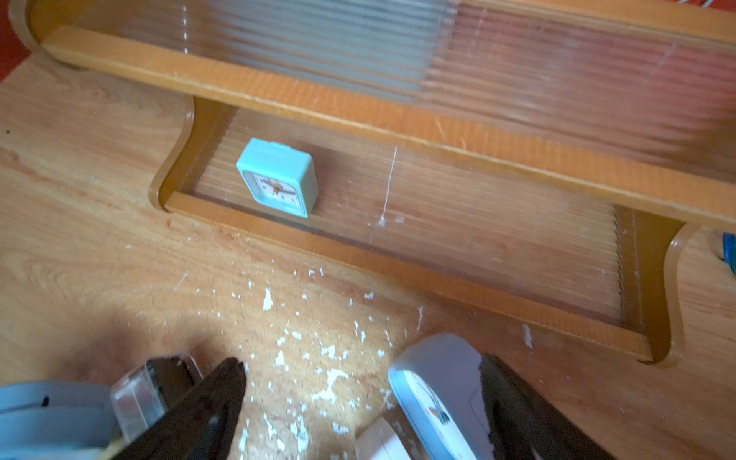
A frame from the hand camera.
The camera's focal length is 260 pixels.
Where is the light-blue clock seen at <434, 393> left-right relative to the gripper fingers, and how far? In meters, please. -> right by 0.044
tcp to the light-blue clock seen at <434, 393> along the approach axis, how far
In meters, please. Digits only. -> 0.035
